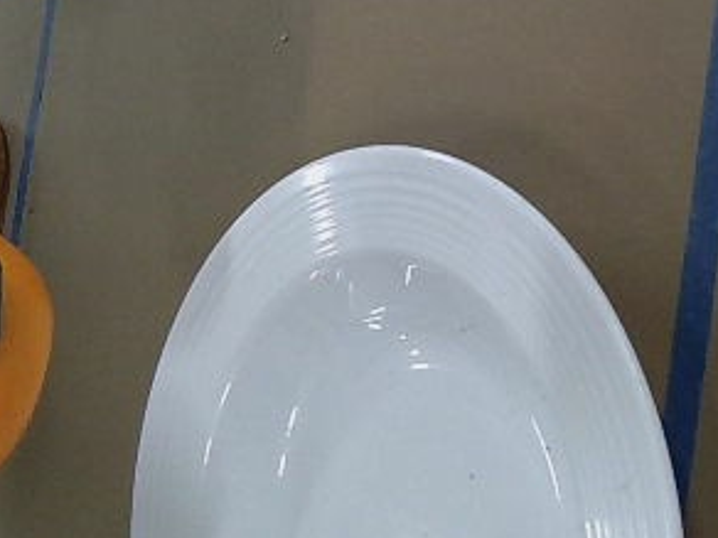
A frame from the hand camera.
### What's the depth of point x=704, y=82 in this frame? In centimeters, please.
About 27.9 cm

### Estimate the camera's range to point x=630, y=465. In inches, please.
About 9.7 in

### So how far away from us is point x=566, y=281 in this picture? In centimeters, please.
About 26.3 cm

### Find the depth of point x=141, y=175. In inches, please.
About 19.4 in

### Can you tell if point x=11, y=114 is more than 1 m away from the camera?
No

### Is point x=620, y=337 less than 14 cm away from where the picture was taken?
No

